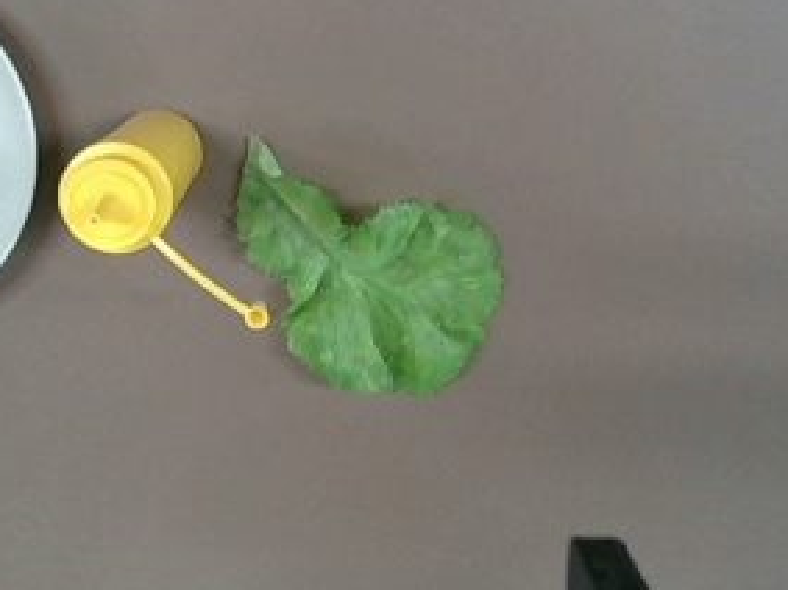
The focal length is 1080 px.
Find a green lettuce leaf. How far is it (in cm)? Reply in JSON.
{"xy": [396, 290], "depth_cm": 58.2}
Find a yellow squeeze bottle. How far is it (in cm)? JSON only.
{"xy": [123, 187], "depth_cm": 43.4}
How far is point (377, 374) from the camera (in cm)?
58.2
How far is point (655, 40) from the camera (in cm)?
57.6
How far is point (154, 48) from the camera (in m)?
0.57
